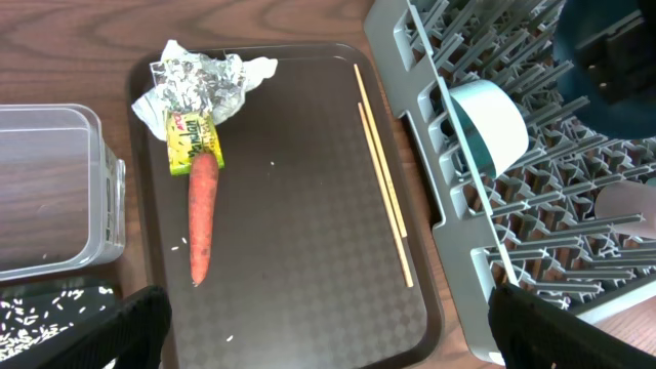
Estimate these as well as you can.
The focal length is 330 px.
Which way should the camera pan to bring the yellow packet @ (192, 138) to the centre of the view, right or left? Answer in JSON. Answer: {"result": "left"}
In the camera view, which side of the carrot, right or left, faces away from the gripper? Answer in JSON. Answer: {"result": "left"}
